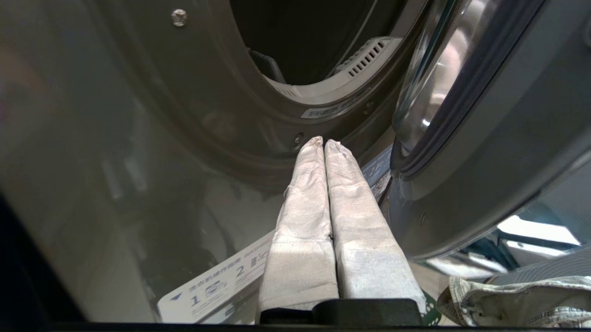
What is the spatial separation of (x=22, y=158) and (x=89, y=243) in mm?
75

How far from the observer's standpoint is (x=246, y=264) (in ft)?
1.24

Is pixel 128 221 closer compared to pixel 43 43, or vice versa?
pixel 43 43

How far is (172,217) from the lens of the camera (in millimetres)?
251

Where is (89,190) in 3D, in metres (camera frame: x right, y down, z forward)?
(-0.130, 0.013, 0.188)

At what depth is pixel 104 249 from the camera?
216mm

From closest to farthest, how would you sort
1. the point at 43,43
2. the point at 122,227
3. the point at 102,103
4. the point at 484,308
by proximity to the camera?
the point at 43,43
the point at 102,103
the point at 122,227
the point at 484,308

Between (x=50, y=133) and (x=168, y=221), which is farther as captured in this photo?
(x=168, y=221)

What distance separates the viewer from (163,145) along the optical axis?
22.2cm

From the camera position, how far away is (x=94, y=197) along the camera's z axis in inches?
7.60

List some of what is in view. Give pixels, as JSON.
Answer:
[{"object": "jeans", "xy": [508, 295]}, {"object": "green laundry basket", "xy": [430, 310]}]

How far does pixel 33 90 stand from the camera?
0.15 metres

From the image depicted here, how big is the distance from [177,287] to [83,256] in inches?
4.29

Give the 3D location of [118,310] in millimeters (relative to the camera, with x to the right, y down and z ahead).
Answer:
(-151, 119, 253)

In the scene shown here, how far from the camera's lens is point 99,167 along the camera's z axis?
0.19 m

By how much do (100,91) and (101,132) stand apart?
24 millimetres

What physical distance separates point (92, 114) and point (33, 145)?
0.03m

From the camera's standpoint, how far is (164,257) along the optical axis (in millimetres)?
264
